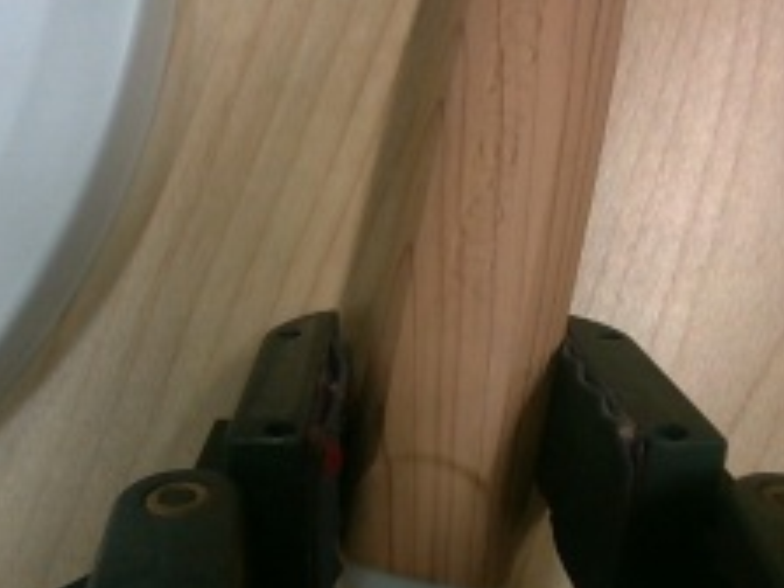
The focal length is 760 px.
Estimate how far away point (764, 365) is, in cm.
11.2
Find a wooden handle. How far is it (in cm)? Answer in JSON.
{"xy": [477, 292], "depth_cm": 8.6}
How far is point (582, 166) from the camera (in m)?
0.088
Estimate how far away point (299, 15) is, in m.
0.109
